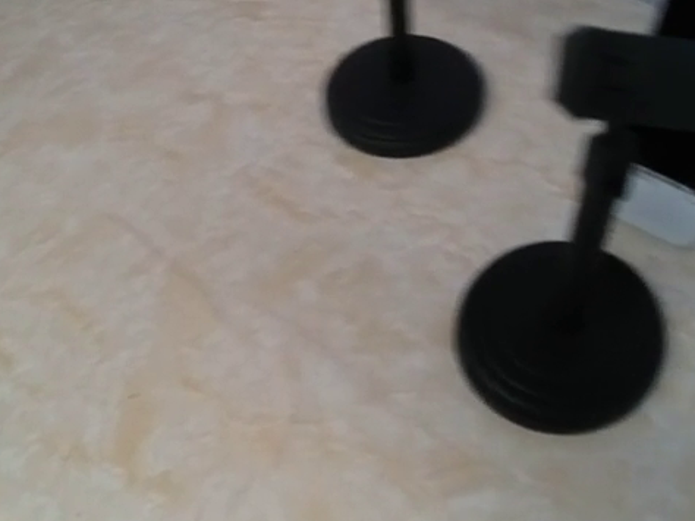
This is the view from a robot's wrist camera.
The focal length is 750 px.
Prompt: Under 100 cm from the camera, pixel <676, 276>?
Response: yes

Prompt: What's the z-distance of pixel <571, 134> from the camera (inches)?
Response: Pixel <571, 134> sits about 19.1 in away.

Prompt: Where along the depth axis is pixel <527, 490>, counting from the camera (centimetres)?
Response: Its depth is about 35.6 cm.

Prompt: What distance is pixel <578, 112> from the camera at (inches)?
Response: Around 8.3 in.

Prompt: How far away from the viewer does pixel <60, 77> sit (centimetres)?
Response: It's roughly 57.7 cm from the lens.

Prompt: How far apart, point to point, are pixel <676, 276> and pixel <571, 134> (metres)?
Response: About 0.124 m, straight-line.

